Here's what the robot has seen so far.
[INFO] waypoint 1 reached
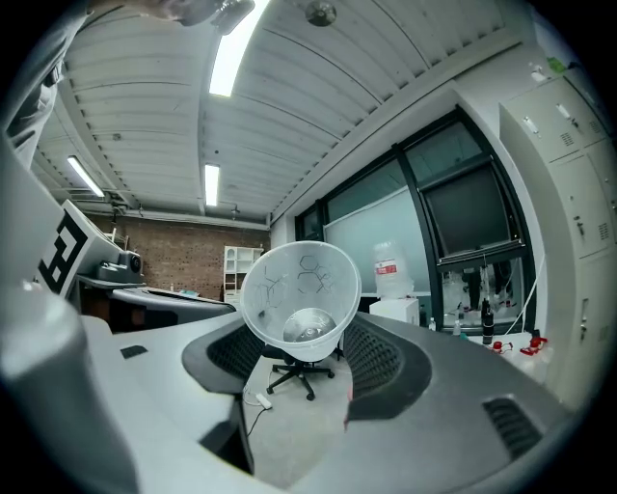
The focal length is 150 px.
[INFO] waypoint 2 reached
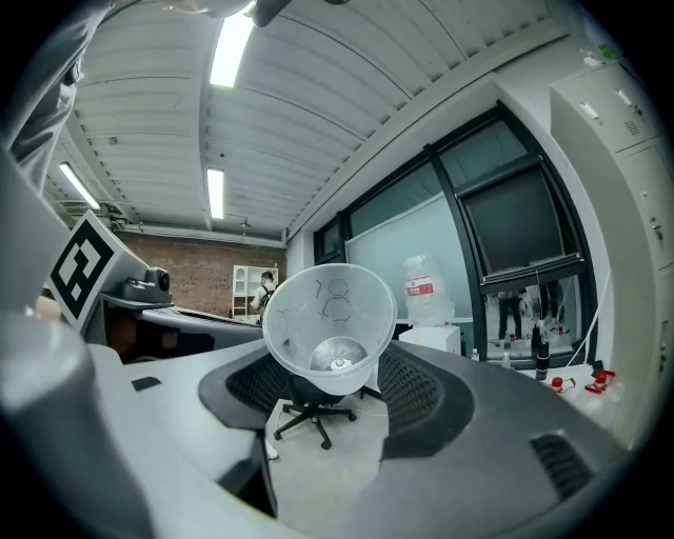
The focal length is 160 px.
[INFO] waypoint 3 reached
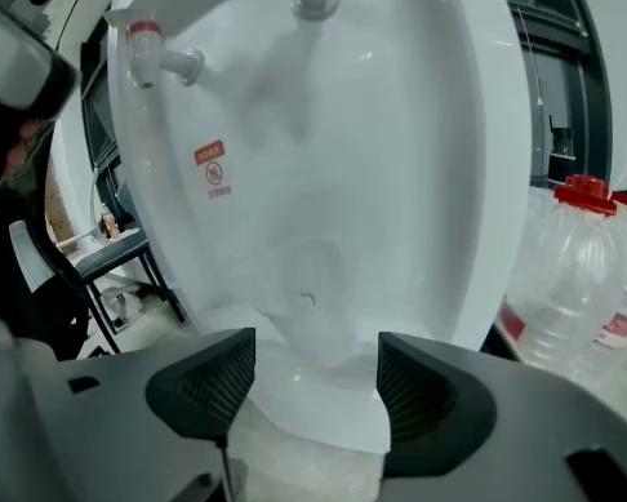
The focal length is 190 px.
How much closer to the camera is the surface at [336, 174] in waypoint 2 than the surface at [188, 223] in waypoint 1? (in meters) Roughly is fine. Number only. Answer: 1.0
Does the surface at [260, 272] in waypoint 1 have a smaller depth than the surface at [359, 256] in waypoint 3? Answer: Yes
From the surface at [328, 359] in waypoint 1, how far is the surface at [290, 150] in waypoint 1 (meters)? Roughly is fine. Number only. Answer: 3.0
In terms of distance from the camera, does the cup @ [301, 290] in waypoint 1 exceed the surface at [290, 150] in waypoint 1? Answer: No
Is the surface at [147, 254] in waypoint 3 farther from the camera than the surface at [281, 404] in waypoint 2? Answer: No
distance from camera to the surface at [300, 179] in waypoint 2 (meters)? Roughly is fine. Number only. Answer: 2.3
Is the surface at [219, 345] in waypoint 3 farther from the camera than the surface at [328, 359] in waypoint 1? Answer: No
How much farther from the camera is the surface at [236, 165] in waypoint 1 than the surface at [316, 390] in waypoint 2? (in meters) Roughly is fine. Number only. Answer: 1.2
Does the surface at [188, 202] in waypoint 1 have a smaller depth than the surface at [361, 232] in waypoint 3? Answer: No
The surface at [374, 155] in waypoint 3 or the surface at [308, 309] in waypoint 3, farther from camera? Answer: surface at [308, 309] in waypoint 3
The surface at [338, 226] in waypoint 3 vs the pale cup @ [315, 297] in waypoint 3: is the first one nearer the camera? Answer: Yes
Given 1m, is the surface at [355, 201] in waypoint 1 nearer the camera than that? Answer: No
